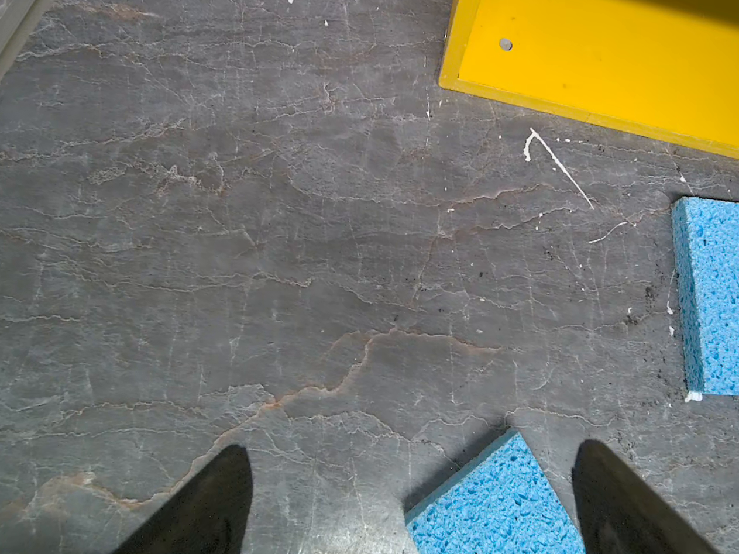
If the blue sponge at (494,535) slid straight away from the gripper, which way would it move across this image, left or right?
Answer: Right
If the goal is to get the blue sponge at (494,535) nearer the photo's vertical midline, should I tap its left or right side?
Answer: Right
